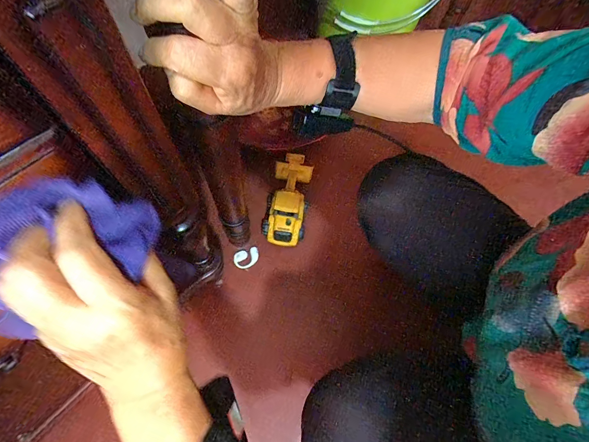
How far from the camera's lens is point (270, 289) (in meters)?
0.666

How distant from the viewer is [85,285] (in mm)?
177

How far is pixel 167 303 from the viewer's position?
8.82 inches

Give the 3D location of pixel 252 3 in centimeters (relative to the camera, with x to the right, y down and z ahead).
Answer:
(-3.0, -15.3, 21.5)

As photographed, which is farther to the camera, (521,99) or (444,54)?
(444,54)

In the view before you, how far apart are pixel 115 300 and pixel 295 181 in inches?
22.61

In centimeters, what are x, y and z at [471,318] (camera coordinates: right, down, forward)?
(27.6, 15.3, 49.4)

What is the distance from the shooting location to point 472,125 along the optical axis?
0.321 metres

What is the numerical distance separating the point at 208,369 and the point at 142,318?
461mm

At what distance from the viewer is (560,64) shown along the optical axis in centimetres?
25.1

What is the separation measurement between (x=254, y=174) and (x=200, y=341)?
375 millimetres

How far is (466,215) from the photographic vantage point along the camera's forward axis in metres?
0.473

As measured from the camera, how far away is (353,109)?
1.136 feet

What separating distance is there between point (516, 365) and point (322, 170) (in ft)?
1.732

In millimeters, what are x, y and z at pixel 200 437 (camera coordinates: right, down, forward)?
(-70, 159, 224)

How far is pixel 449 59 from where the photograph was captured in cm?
31.1

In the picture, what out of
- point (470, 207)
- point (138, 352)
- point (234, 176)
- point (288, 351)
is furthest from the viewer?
point (234, 176)

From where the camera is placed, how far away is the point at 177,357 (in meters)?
0.225

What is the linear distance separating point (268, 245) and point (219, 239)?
4.16 inches

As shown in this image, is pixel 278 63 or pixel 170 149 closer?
pixel 278 63

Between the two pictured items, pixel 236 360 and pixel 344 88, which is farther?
pixel 236 360

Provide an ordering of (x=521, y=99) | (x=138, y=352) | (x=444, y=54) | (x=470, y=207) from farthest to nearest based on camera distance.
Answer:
(x=470, y=207) → (x=444, y=54) → (x=521, y=99) → (x=138, y=352)

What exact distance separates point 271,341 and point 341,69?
20.96 inches
